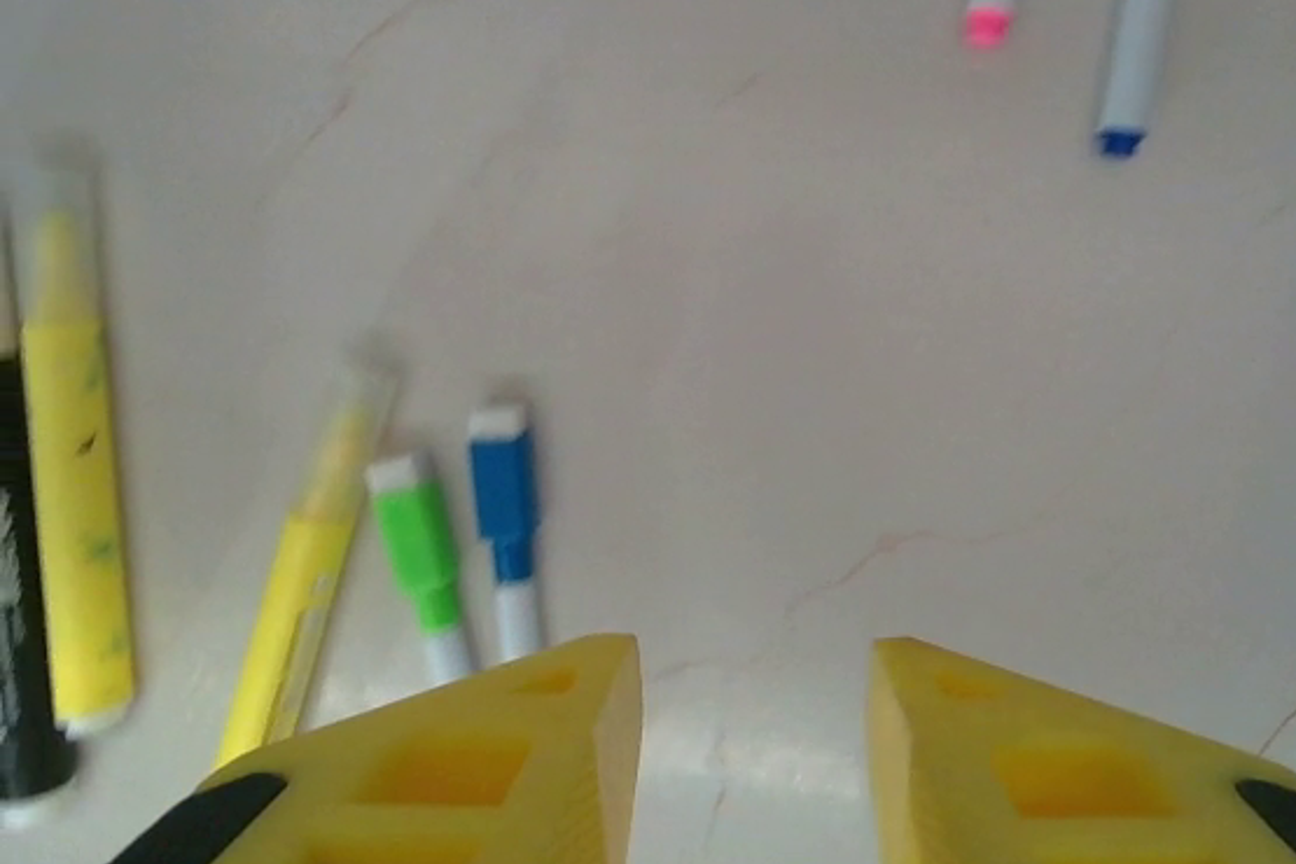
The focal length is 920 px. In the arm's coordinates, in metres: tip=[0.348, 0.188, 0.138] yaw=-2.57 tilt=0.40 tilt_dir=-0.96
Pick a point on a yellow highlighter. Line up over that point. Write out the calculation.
Yellow highlighter: at (323, 517)
Spot straight below the gripper: (762, 460)
Offset right in the image: about -0.100 m
Offset up in the image: about -0.013 m
Image right, in the arm's axes = (cos(yaw), sin(yaw)) = (cos(-2.57), sin(-2.57)) = (-0.841, -0.541)
Image up, in the arm's axes = (-sin(yaw), cos(yaw)) = (0.541, -0.841)
Move = offset right * image right + offset up * image up = -0.100 * (-0.841, -0.541) + (-0.013) * (0.541, -0.841) = (0.077, 0.065) m
New position = tip + move = (0.348, 0.188) + (0.077, 0.065) = (0.425, 0.253) m
Distance to move = sqrt(0.077^2 + 0.065^2) = 0.101 m
Lined up before moving (within 0.02 m)? 0.101 >= 0.02, so no
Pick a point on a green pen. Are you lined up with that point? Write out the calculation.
Green pen: at (407, 498)
Spot straight below the gripper: (762, 460)
Offset right in the image: about -0.081 m
Offset up in the image: about -0.009 m
Image right, in the arm's axes = (cos(yaw), sin(yaw)) = (cos(-2.57), sin(-2.57)) = (-0.841, -0.541)
Image up, in the arm's axes = (-sin(yaw), cos(yaw)) = (0.541, -0.841)
Move = offset right * image right + offset up * image up = -0.081 * (-0.841, -0.541) + (-0.009) * (0.541, -0.841) = (0.063, 0.051) m
New position = tip + move = (0.348, 0.188) + (0.063, 0.051) = (0.411, 0.239) m
Distance to move = sqrt(0.063^2 + 0.051^2) = 0.081 m
Lined up (within 0.02 m)? 0.081 >= 0.02, so no
